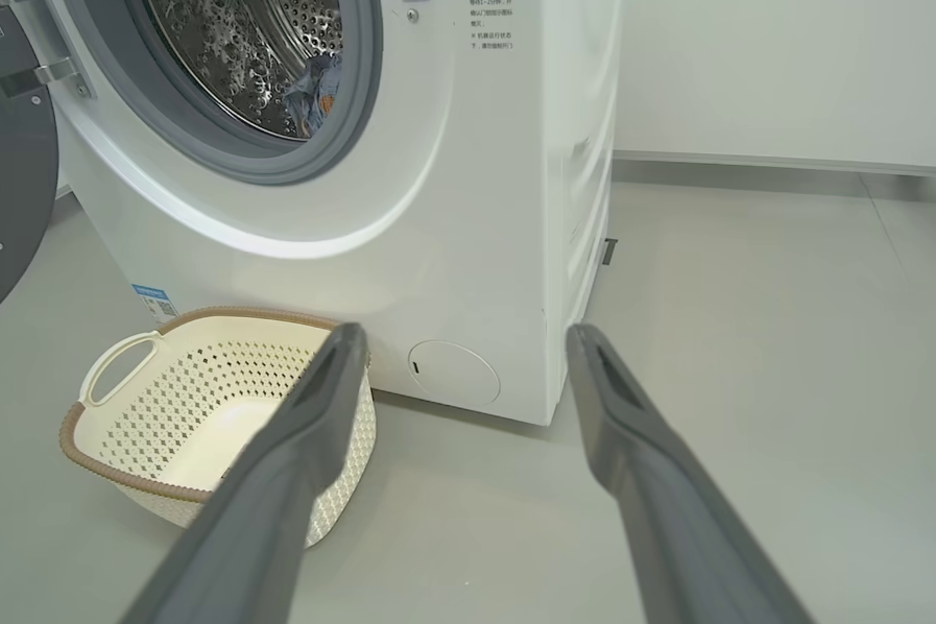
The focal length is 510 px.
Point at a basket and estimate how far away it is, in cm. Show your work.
Position in the image: (161, 435)
Edge pixels: (114, 483), (242, 308)
Size in pixels = sqrt((242 - 114)^2 + (483 - 308)^2) = 217 px
Physical size ≈ 24.2 cm
Depth = focal length * physical size / size in pixels = 510 * 24.2 / 217 = 56.9 cm
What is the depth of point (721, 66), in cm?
84.5
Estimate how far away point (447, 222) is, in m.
0.45
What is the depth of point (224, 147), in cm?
52.1
